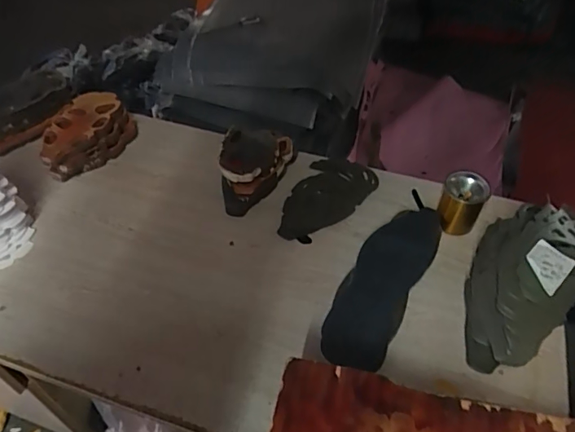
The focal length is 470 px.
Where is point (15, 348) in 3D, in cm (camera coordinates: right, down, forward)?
(-39.9, 19.4, 68.4)

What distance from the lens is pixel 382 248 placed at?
76.3 cm

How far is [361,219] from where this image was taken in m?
0.849

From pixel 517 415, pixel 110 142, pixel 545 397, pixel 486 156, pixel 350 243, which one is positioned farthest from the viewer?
pixel 486 156

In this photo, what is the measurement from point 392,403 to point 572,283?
279 mm

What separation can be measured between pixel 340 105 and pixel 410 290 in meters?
0.833

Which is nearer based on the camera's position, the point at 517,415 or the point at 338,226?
the point at 517,415

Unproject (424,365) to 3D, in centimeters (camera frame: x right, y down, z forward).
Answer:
(19.9, 21.6, 67.6)

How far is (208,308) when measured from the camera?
0.734m

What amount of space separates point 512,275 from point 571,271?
2.75 inches

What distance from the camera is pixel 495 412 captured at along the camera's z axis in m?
0.496

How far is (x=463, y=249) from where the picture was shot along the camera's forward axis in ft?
2.614

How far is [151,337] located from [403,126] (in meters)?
1.334

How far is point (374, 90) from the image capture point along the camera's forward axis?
182.3 centimetres

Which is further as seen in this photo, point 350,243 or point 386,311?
point 350,243

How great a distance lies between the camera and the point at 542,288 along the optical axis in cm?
56.9

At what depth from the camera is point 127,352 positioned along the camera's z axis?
26.70 inches

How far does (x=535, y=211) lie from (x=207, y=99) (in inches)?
45.78

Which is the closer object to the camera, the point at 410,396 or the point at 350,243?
the point at 410,396

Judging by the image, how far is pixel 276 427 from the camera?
488 mm

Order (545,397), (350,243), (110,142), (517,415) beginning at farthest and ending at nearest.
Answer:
1. (110,142)
2. (350,243)
3. (545,397)
4. (517,415)

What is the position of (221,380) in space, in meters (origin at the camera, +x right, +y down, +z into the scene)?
(-0.094, 0.232, 0.659)

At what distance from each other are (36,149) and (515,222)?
0.912 m
